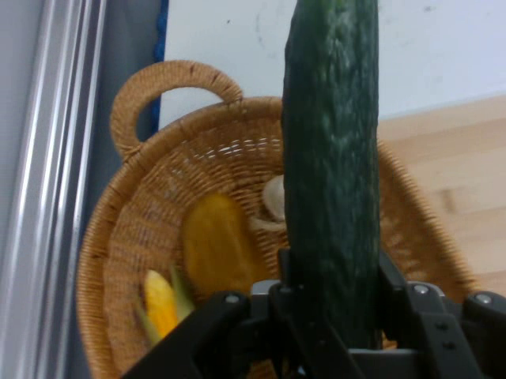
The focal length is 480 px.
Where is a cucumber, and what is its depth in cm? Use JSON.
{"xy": [332, 174], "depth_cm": 14.4}
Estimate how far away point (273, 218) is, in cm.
40.8
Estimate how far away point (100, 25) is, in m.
0.544
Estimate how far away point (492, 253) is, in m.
0.369
